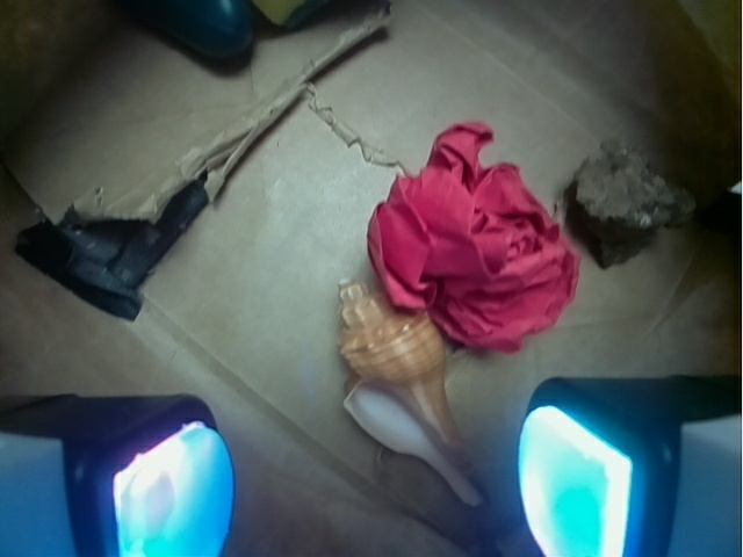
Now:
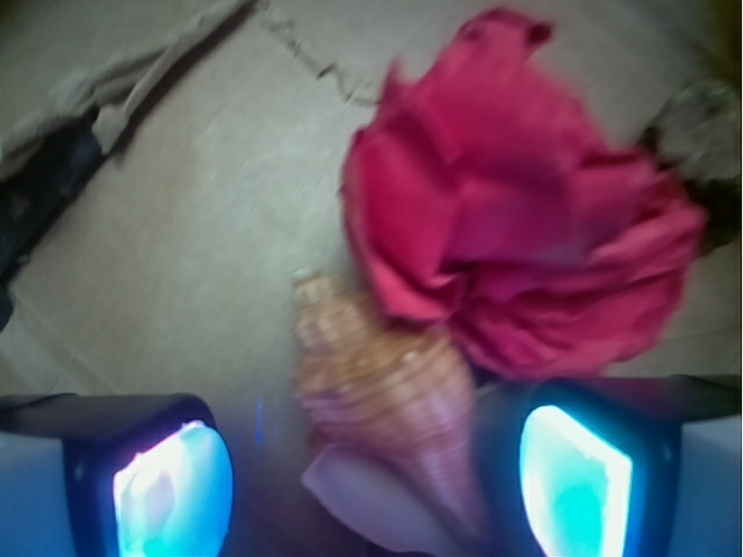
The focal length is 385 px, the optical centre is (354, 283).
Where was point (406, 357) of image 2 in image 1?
[405, 329]
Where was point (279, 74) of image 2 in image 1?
[321, 145]
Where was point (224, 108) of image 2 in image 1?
[285, 169]
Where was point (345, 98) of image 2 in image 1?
[366, 160]
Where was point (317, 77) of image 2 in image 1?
[348, 145]
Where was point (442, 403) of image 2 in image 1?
[425, 355]
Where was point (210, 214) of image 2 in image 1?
[278, 240]
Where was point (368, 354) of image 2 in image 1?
[383, 327]
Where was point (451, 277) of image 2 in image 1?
[427, 284]
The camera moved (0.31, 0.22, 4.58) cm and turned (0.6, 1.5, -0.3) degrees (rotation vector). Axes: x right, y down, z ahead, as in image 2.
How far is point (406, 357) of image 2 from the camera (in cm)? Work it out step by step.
Same point in image 1: (405, 329)
Lens distortion: small
With the camera's turn undone = (405, 329) rotated by (-0.6, -1.5, 0.3) degrees = (395, 333)
Disparity in y = 333 − 357 = -24 px
Pixels from centre = 333 − 283 = 50 px
Depth = (focal length × move down − pixels from centre × move ahead) ÷ disparity = (385 × 0.22 − 50 × 4.58) ÷ (-24) = (84.7 − 229) ÷ (-24) = -144.3 ÷ (-24) = 6.0 cm
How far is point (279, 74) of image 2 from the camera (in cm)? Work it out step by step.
Same point in image 1: (321, 145)
Lens distortion: small
With the camera's turn undone = (321, 145) rotated by (-0.6, -1.5, 0.3) degrees = (312, 149)
Disparity in y = 149 − 74 = 75 px
Pixels from centre = 149 − 283 = -134 px
Depth = (focal length × move down − pixels from centre × move ahead) ÷ disparity = (385 × 0.22 − (-134) × 4.58) ÷ 75 = (84.7 − (-613.72)) ÷ 75 = 698.42 ÷ 75 = 9.3 cm
